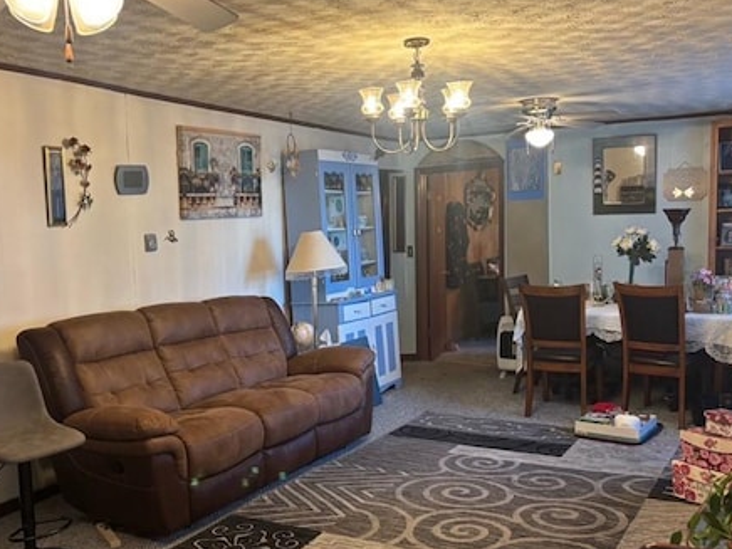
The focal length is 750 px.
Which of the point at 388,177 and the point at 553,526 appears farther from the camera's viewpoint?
the point at 388,177

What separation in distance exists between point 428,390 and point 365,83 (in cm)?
286

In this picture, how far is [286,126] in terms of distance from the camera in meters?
5.91

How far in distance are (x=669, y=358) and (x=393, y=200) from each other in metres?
3.15

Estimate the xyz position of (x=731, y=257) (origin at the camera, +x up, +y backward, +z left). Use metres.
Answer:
(0.14, -6.44, -3.04)

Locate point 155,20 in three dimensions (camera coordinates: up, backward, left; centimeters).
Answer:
(101, -295, 84)

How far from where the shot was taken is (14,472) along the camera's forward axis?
3.82 m

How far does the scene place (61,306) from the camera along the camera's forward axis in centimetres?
405

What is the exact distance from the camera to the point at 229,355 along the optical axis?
4666 millimetres

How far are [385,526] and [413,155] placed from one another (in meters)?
4.65

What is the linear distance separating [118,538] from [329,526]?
995 millimetres

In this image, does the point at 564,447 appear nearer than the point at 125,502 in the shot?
No

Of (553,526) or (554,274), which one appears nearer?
(553,526)

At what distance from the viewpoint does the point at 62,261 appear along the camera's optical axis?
406 centimetres

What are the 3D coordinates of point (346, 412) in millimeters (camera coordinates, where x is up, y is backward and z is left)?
(-844, -4585, 121)

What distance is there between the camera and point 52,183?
13.1 feet

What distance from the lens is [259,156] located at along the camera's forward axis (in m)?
5.60

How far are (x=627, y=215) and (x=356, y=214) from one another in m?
2.44

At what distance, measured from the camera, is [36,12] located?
1.77m

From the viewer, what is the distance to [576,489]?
4.02 metres

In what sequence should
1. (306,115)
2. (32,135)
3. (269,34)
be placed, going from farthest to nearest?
(306,115), (32,135), (269,34)

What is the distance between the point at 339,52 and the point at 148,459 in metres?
2.09

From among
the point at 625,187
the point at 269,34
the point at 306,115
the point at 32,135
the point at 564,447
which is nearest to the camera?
the point at 269,34
